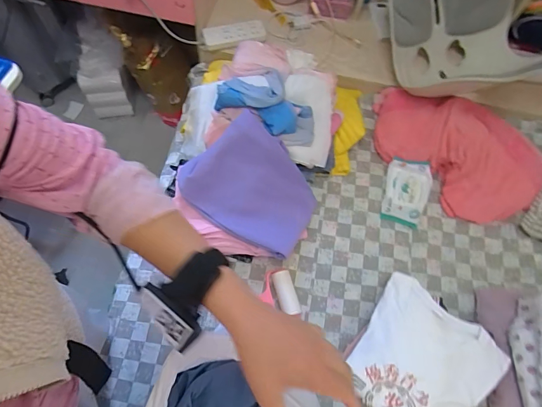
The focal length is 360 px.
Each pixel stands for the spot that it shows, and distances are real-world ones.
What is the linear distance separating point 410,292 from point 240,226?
0.397 meters

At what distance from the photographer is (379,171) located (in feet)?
3.332

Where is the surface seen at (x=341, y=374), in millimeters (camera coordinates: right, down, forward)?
(65, 159, 347)

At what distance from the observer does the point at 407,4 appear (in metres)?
0.998

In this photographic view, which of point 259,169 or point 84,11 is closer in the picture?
point 259,169

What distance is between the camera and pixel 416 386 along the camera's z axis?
0.719 metres

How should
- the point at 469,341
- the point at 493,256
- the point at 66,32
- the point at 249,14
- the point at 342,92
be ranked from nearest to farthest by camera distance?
the point at 469,341
the point at 493,256
the point at 342,92
the point at 249,14
the point at 66,32

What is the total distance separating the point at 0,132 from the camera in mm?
251

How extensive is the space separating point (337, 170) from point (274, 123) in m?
0.244

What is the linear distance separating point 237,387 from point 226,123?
62.2cm

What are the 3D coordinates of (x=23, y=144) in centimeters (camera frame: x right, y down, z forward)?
(-19.4, -4.6, 26.8)

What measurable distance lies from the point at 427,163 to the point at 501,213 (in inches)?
8.71

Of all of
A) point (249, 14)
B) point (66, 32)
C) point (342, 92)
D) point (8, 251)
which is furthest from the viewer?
point (66, 32)

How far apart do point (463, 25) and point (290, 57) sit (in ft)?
1.769

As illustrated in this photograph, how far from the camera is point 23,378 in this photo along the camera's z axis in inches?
9.03

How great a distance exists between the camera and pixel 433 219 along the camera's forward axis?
0.962 metres

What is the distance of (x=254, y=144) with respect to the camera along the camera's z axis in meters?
0.836

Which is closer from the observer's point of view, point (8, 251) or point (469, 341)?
point (8, 251)

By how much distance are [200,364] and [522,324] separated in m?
0.658

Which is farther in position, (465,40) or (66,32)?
(66,32)

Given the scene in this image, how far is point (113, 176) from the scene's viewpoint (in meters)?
0.322

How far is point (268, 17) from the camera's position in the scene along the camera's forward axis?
1.134m

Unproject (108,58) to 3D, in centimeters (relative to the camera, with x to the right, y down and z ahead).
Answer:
(-63.0, -56.5, 132.5)
